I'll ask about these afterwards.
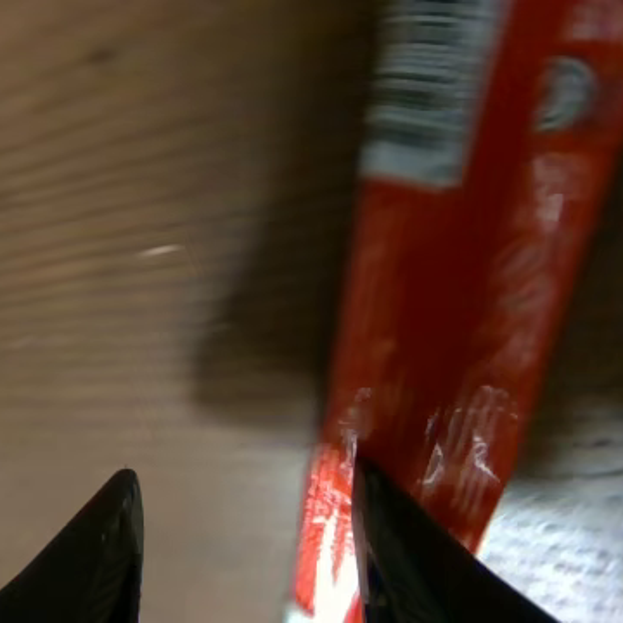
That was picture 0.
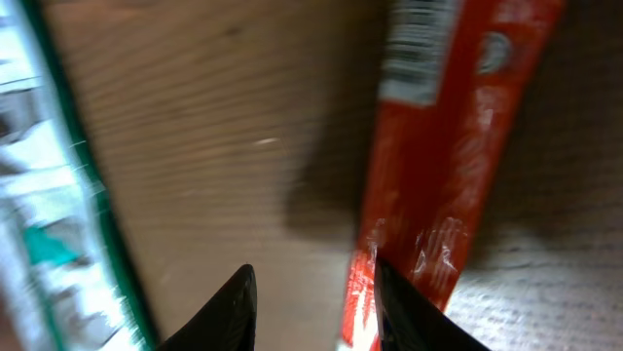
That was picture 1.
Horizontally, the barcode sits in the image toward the right.
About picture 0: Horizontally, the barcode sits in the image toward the right.
